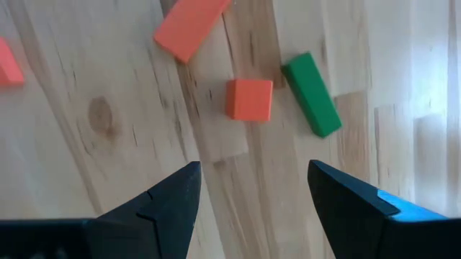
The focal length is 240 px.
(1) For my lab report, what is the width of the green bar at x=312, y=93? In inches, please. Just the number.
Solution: 1
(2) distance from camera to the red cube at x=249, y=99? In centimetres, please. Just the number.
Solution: 17
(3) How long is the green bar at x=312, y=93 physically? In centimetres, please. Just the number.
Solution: 8
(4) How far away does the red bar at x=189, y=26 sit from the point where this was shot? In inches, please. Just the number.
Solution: 7
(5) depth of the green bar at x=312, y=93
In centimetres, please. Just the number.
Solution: 20
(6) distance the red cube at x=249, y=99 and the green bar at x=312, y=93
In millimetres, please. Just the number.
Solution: 62
